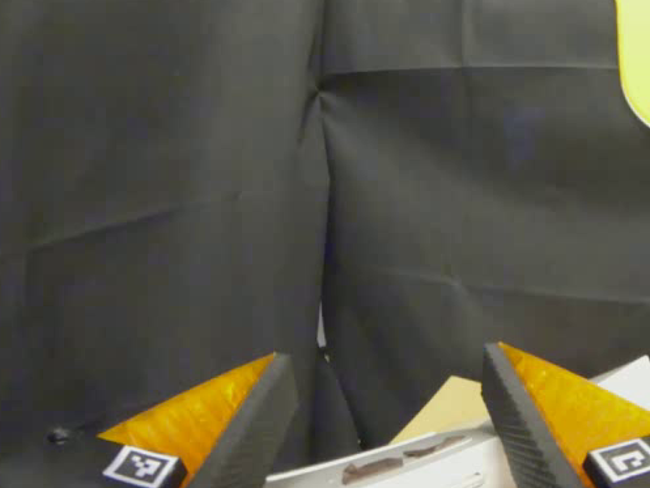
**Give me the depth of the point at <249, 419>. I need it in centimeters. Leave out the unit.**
11

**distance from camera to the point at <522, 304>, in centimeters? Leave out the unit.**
50

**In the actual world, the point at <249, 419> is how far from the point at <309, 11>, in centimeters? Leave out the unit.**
64

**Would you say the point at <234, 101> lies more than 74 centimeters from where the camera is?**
No.

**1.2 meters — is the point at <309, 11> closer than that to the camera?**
Yes.

